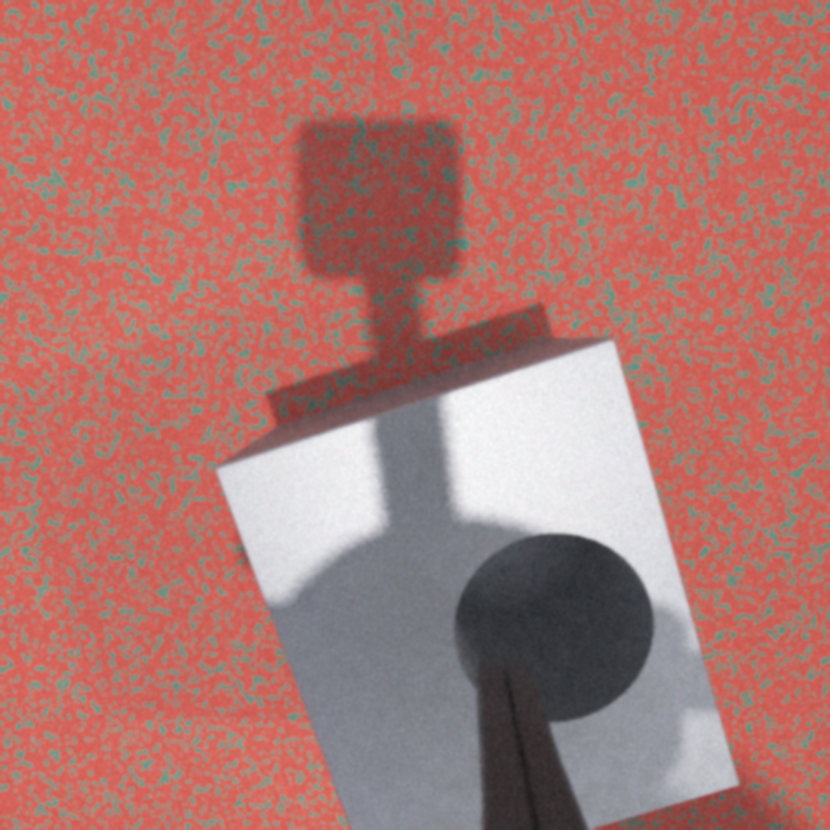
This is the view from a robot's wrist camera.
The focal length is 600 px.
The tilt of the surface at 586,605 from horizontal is 90 deg.
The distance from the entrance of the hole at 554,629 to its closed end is 4.7 centimeters.
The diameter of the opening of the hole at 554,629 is 3.9 centimeters.
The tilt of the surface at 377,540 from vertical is 90 deg.
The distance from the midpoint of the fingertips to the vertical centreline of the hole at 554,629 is 1.5 centimeters.
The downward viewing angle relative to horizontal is 83 deg.
